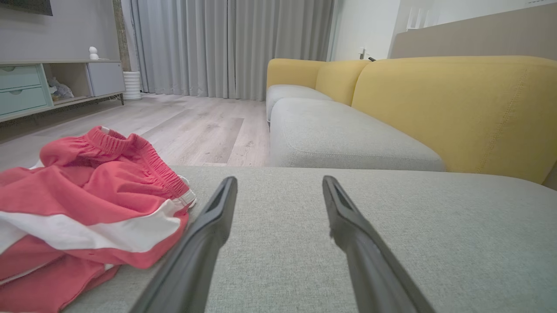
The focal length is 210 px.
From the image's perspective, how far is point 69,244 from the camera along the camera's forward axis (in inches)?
6.24

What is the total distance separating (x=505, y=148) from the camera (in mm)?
607

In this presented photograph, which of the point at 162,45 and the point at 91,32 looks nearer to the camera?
the point at 91,32

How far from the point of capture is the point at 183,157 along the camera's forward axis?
132.7cm

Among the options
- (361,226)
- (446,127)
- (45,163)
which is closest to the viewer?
(361,226)

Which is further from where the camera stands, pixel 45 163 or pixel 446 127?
pixel 446 127

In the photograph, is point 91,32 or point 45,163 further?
point 91,32

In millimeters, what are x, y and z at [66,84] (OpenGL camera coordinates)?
(-2044, 783, -1942)

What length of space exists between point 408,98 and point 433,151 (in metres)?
0.349

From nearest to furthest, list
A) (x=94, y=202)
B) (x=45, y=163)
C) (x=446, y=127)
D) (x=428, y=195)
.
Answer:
(x=94, y=202) → (x=45, y=163) → (x=428, y=195) → (x=446, y=127)

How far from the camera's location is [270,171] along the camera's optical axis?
41.8 cm

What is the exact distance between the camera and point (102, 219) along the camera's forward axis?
177mm

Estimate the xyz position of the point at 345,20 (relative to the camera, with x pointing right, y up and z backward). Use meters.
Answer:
(0.852, 1.856, -2.665)

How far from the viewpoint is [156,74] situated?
3345mm

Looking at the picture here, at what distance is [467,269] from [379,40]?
7.019 ft

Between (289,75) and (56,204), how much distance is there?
2.911 m

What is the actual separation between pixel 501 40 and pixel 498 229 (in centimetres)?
106.8

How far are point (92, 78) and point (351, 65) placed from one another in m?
2.411

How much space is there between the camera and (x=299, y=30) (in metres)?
3.274

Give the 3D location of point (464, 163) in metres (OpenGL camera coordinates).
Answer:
(0.618, 0.008, -0.686)

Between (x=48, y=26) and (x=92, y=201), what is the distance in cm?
287.2

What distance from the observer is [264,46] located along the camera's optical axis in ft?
10.896

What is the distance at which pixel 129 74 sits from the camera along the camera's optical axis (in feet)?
8.615
